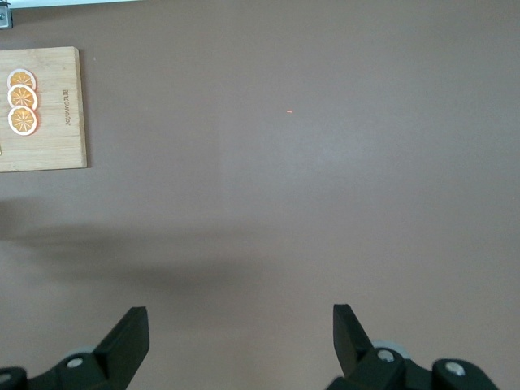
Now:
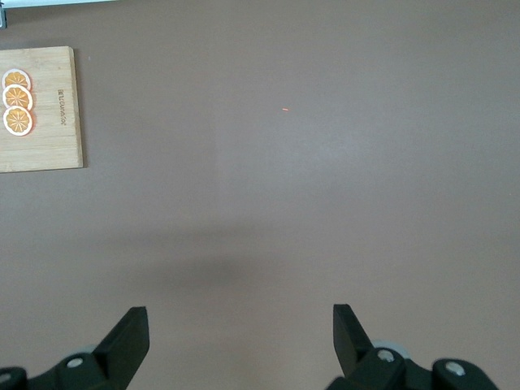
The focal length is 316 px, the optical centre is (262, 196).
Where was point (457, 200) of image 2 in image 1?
[458, 203]
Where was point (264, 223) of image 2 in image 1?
[267, 224]
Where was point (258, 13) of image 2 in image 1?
[263, 16]
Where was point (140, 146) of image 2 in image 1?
[144, 147]
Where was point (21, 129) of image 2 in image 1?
[26, 129]
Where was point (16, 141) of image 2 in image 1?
[21, 141]
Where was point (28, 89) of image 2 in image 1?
[33, 89]
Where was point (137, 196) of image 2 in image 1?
[141, 196]
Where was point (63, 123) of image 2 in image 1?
[68, 123]
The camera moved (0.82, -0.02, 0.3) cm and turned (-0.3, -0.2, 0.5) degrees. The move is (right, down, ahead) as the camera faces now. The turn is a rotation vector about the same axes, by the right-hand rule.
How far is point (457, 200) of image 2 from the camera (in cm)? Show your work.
Match in image 1: (458, 203)
Lens distortion: small
Corrected for the turn = (458, 203) rotated by (0.3, 0.2, -0.5) degrees = (460, 200)
Shift in x = 460 - 457 = 3 px, too small to triangulate
Depth by eye: about 62.8 cm
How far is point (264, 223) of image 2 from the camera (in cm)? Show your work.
Match in image 1: (267, 224)
Lens distortion: small
Corrected for the turn = (267, 224) rotated by (0.3, 0.2, -0.5) degrees = (268, 222)
Shift in x = 268 - 264 = 4 px, too small to triangulate
Depth by eye: about 64.1 cm
